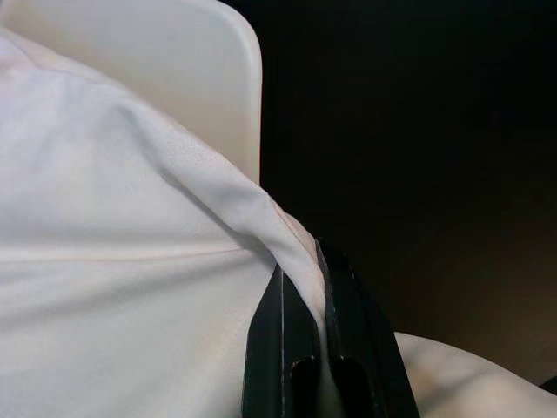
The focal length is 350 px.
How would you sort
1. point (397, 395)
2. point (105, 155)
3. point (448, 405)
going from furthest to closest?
point (105, 155) → point (448, 405) → point (397, 395)

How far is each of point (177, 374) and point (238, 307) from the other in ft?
0.081

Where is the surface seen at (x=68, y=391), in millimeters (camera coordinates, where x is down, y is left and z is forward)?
(55, 63, 104)

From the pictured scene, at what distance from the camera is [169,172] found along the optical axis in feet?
0.362

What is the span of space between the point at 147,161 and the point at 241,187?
42 millimetres

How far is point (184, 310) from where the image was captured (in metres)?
0.109

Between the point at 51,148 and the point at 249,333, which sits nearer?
the point at 249,333

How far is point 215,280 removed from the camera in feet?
0.366

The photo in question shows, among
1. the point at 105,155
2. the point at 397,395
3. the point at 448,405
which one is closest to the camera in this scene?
the point at 397,395

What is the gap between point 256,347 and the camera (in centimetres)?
7.1

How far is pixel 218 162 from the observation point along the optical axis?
0.099 meters

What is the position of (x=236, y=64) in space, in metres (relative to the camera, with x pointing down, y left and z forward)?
(-0.108, 0.033, 0.271)

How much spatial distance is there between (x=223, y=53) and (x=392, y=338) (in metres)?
0.250

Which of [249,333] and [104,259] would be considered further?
[104,259]

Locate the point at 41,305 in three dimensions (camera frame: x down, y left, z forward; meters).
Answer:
(0.033, 0.077, 0.114)

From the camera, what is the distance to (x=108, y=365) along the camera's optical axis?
0.347ft

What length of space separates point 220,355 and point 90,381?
4.1 centimetres

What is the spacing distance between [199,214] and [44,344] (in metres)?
0.063

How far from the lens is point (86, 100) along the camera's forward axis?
122 millimetres

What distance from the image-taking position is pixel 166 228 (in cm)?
11.4

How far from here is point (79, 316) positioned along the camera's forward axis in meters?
0.113

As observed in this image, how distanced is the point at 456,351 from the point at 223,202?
81 mm
